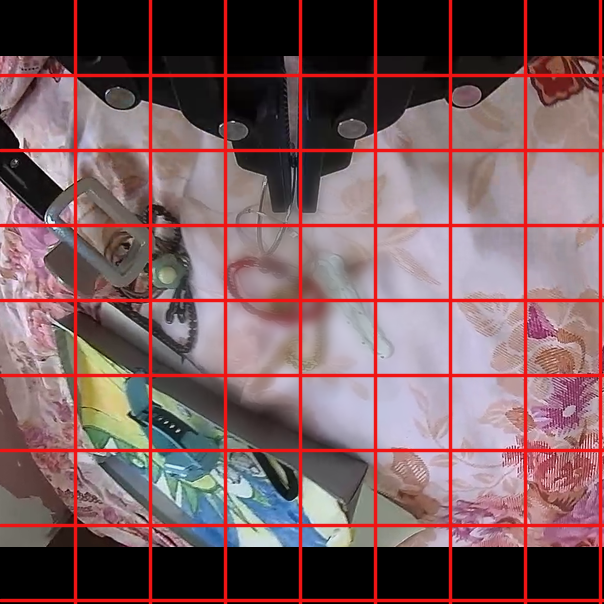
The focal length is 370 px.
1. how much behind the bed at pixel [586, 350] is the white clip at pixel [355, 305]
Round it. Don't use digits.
Two inches
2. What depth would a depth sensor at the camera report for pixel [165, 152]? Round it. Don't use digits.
Seven inches
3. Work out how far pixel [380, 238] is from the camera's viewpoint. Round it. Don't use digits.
Six inches
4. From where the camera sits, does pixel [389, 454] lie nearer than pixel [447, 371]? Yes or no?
No
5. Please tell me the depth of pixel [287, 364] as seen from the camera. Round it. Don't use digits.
Eight inches
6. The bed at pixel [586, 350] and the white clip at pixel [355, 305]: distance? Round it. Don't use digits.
Four inches
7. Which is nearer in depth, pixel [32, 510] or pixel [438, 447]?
Pixel [438, 447]
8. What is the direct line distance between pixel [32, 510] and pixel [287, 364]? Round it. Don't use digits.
Seventy-six inches
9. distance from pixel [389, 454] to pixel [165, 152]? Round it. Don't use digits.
Nine inches
